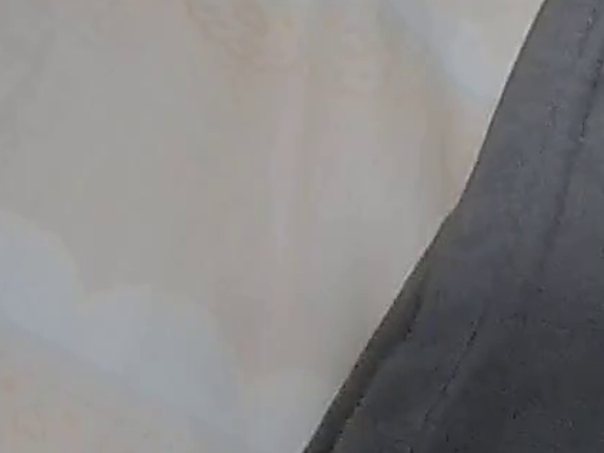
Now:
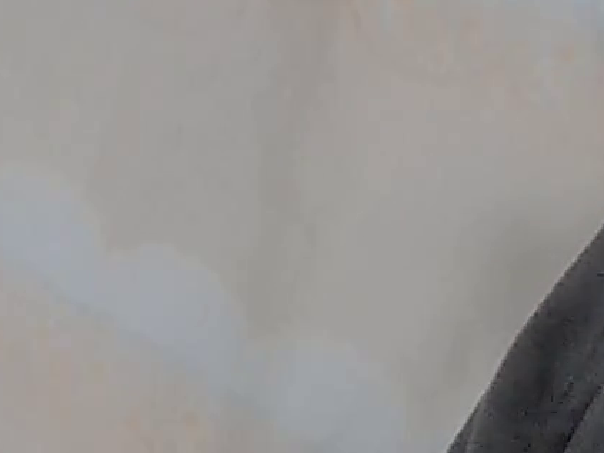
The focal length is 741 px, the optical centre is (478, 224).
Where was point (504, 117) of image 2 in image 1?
out of view
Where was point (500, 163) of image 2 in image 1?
out of view
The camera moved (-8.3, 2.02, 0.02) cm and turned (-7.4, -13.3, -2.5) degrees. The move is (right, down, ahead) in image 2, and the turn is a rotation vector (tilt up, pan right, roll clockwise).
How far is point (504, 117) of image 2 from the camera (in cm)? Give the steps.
Match in image 1: out of view, so can't triangulate
Depth ~ 11.1 cm
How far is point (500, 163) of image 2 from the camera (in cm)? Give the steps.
Match in image 1: out of view, so can't triangulate
Depth ~ 11.0 cm
